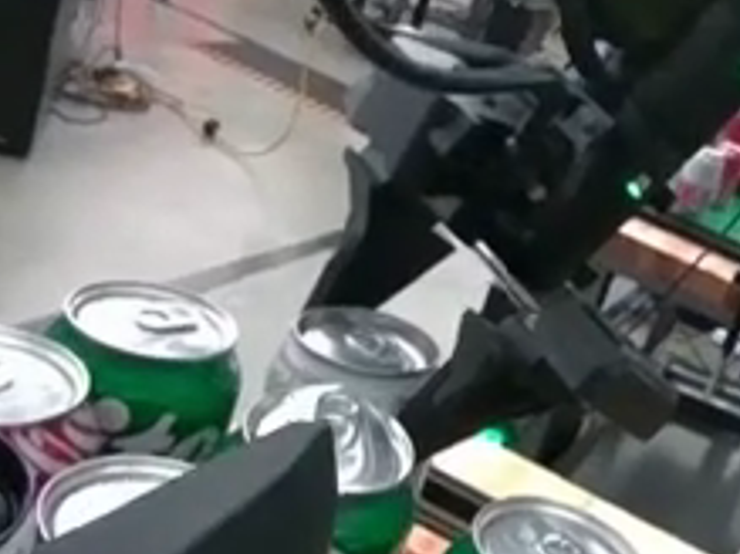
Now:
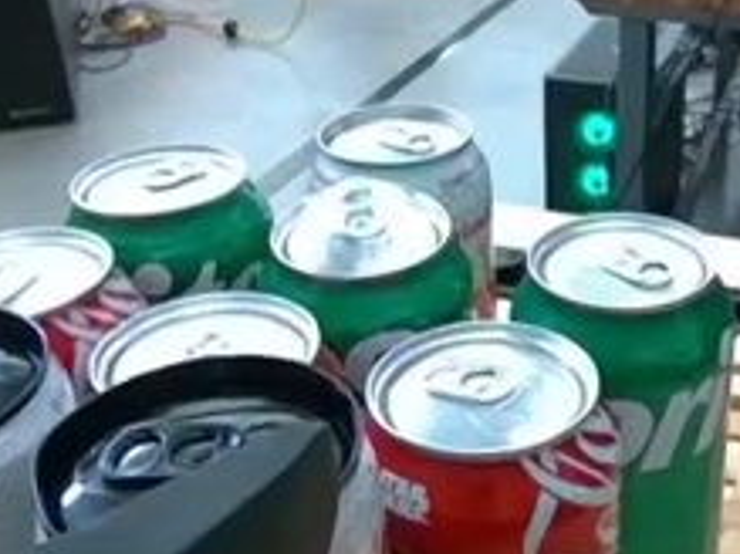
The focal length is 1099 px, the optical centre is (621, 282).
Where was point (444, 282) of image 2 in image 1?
[386, 514]
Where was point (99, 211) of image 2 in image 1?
[86, 332]
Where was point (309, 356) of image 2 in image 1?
out of view
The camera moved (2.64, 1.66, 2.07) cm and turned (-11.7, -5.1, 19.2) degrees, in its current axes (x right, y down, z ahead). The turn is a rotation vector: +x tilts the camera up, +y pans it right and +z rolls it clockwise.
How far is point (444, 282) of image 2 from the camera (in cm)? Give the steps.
Match in image 1: (386, 514)
Lens distortion: small
With the camera's turn undone = (386, 514) rotated by (11.7, 5.1, -19.2) degrees = (539, 334)
Disparity in x = 539 − 444 = 95 px
Pixels from centre = 539 − 621 = -82 px
Depth = (focal length × move right − pixels from centre × move ahead) / disparity = (1099 × 2.64 − (-82) × 2.07) / 95 = (2901.36 − (-169.74)) / 95 = 3071.1 / 95 = 32.3 cm
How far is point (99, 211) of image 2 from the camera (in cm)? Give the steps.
Match in image 1: (86, 332)
Lens distortion: small
With the camera's turn undone = (86, 332) rotated by (11.7, 5.1, -19.2) degrees = (210, 264)
Disparity in x = 210 − 99 = 111 px
Pixels from centre = 210 − 621 = -411 px
Depth = (focal length × move right − pixels from centre × move ahead) / disparity = (1099 × 2.64 − (-411) × 2.07) / 111 = (2901.36 − (-850.77)) / 111 = 3752.13 / 111 = 33.8 cm
